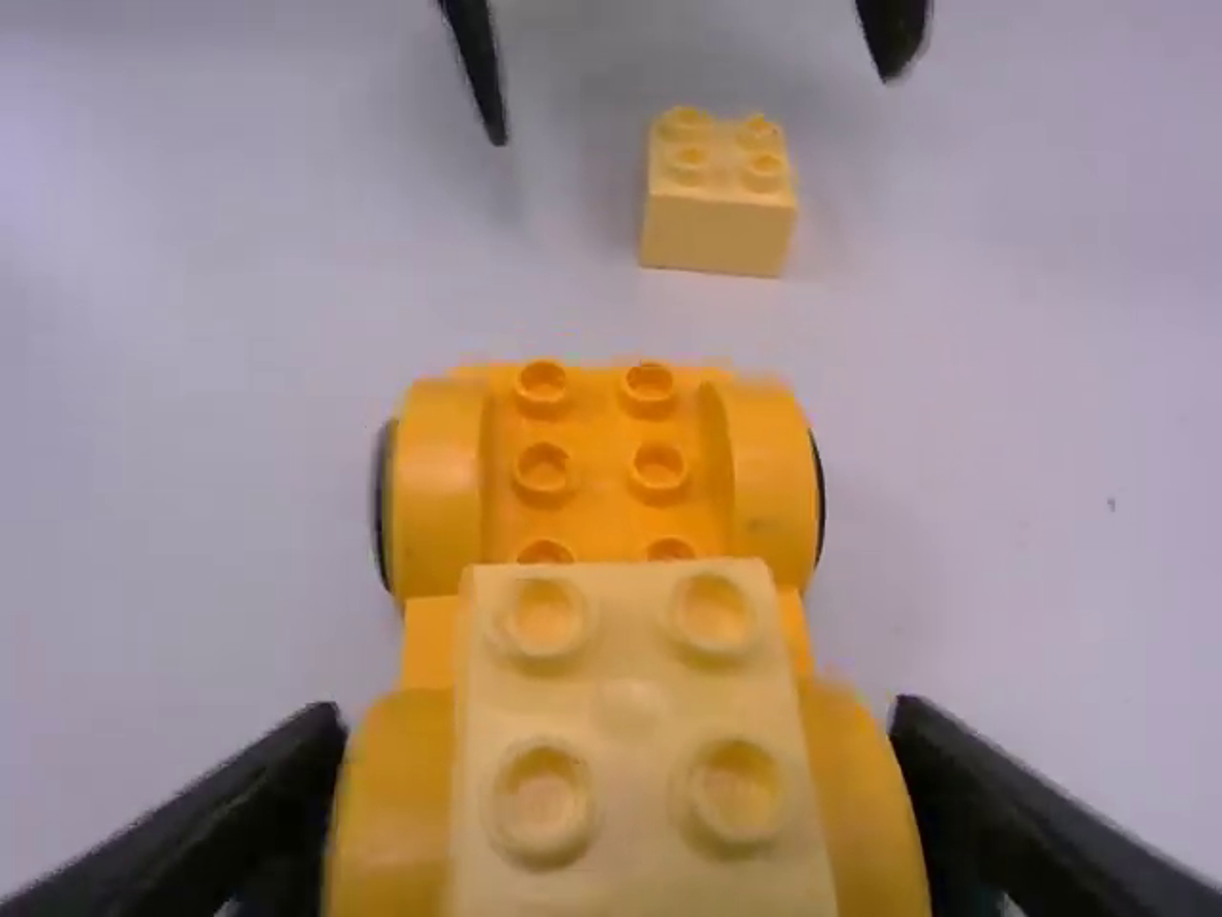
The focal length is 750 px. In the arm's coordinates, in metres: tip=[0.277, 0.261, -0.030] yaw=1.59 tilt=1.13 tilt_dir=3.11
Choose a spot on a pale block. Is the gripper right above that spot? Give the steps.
Pale block: pixel (640, 734)
Spot straight below the gripper: (618, 742)
Offset right in the picture ~ -0.001 m
Offset up in the picture ~ -0.009 m
Picture right, in the arm's axes = (cos(yaw), sin(yaw)) = (cos(1.59), sin(1.59)) = (-0.019, 1.000)
Picture up, in the arm's axes = (-sin(yaw), cos(yaw)) = (-1.000, -0.019)
Move = offset right * picture right + offset up * picture up = -0.001 * (-0.019, 1.000) + (-0.009) * (-1.000, -0.019) = (0.009, -0.001) m
New position = tip + move = (0.277, 0.261) + (0.009, -0.001) = (0.286, 0.260) m
Length of the move = sqrt(0.009**2 + (-0.001)**2) = 0.009 m
Lined up (within 0.02 m)? 0.009 < 0.02, so yes
